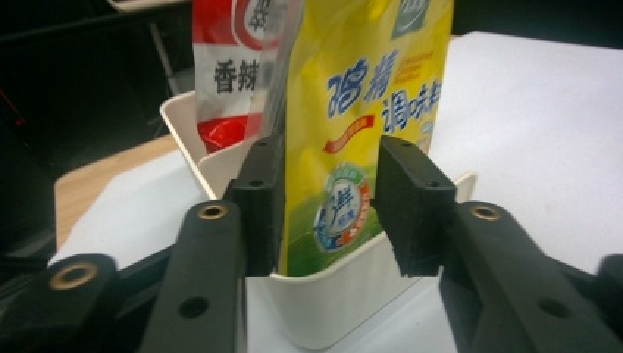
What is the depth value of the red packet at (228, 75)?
The camera is 10.3 in from the red packet at (228, 75).
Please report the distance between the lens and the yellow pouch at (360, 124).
Its depth is about 5.9 in.
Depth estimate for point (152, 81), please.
It's roughly 64.9 in from the lens.
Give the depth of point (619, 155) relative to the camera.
12.0 in or so.
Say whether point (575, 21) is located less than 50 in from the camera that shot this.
Yes.
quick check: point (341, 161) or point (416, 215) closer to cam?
Point (416, 215) is nearer.
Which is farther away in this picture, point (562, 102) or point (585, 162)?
Point (562, 102).
